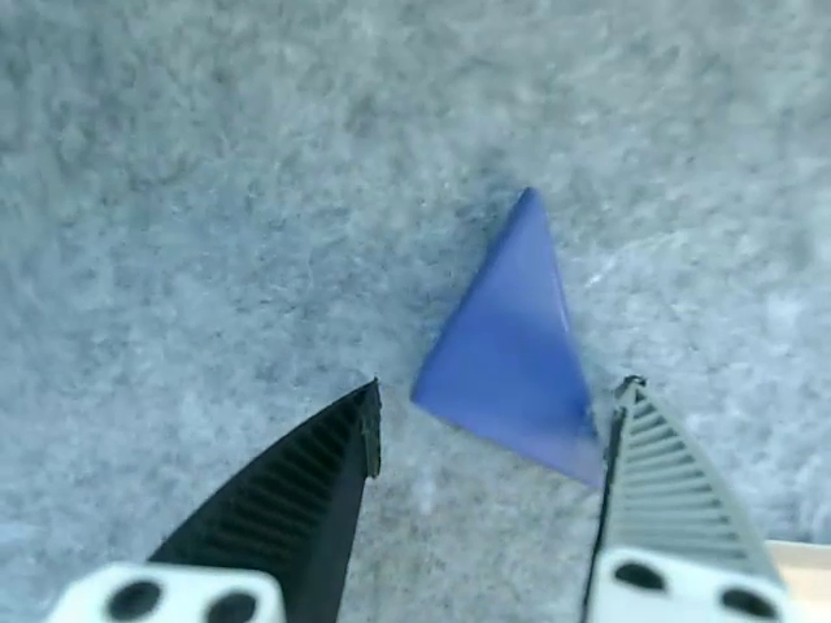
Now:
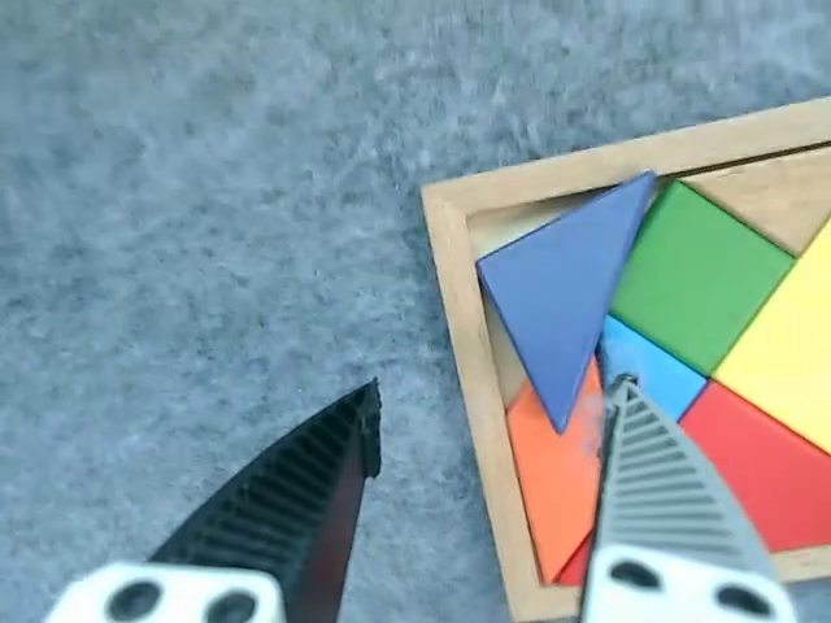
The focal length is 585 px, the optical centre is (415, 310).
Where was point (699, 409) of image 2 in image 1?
out of view
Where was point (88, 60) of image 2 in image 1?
[340, 286]
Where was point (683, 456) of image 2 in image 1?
on the gripper
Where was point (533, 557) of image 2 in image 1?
out of view
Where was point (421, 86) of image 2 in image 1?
[724, 436]
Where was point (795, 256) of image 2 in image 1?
out of view
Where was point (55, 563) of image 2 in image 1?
out of view
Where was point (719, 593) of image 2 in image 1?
on the gripper
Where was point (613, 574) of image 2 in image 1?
on the gripper
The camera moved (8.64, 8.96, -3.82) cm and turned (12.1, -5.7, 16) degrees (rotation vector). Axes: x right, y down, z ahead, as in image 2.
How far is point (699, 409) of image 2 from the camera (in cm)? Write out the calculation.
Match in image 1: out of view, so can't triangulate
Estimated depth ≈ 14.7 cm
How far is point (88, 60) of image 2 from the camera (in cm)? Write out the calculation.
Match in image 1: (340, 286)
Lens distortion: small
Without the rotation = (340, 286) rotated by (-12.1, 5.7, -16) degrees = (411, 423)
Disparity in y = 423 - 60 = 363 px
Pixels from centre = 423 - 310 = 113 px
Depth = (focal length × move down - pixels from centre × move ahead) / disparity = (585 × 8.96 - 113 × (-3.82)) / 363 = (5241.6 - (-431.66)) / 363 = 5673.26 / 363 = 15.6 cm
